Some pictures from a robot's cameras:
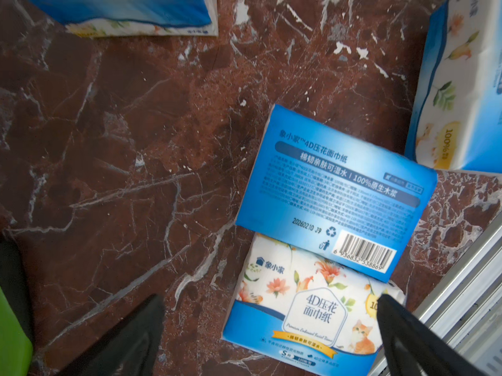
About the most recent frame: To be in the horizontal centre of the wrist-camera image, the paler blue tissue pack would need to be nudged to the left.
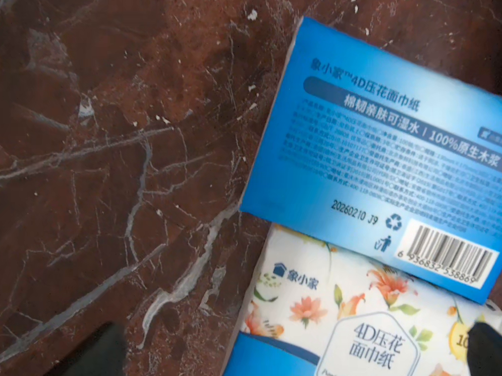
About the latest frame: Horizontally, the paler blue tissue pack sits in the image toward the right.
